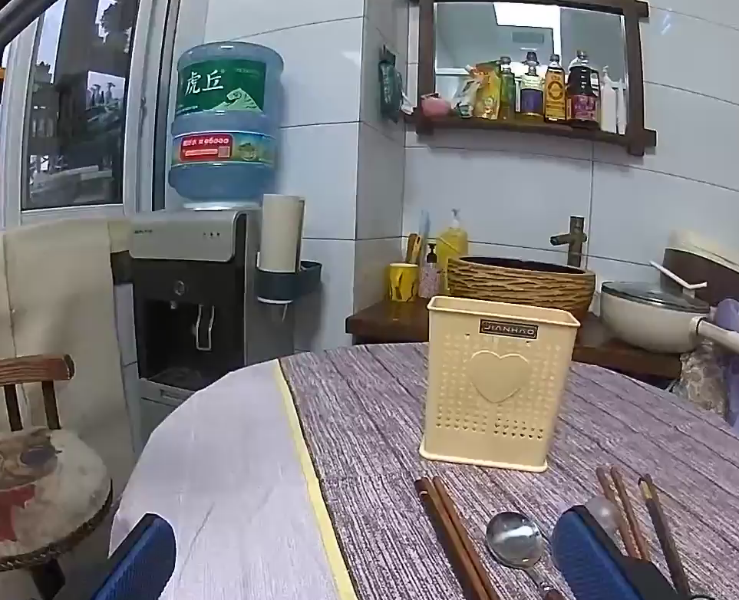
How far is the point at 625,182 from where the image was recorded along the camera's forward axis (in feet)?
4.154

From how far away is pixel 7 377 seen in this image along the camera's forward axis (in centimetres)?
62.6

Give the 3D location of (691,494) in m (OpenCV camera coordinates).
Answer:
(0.335, 0.184, 0.371)

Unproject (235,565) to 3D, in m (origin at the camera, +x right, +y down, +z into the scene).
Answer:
(-0.094, 0.181, 0.278)

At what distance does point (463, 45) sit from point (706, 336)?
1123 mm

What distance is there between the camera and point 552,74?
1.212m

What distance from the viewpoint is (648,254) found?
4.171ft

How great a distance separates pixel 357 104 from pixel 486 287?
21.32 inches

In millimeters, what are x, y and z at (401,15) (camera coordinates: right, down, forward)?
(104, -932, 1328)

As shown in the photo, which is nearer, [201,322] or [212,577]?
[212,577]

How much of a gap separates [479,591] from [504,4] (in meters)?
1.604

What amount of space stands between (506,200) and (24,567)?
1.456 meters

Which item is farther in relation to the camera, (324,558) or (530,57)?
(530,57)

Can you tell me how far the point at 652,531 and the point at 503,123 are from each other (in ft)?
3.945

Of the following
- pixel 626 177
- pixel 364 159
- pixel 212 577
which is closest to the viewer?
pixel 212 577

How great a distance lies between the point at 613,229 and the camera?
129.8cm

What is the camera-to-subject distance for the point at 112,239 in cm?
100.5

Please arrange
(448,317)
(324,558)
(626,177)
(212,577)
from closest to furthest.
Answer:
(212,577)
(324,558)
(448,317)
(626,177)

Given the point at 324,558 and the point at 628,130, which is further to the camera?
the point at 628,130

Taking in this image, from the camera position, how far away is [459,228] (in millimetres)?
1425

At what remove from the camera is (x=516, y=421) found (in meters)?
0.426

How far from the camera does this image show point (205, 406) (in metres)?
0.545

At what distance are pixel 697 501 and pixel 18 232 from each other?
3.795ft
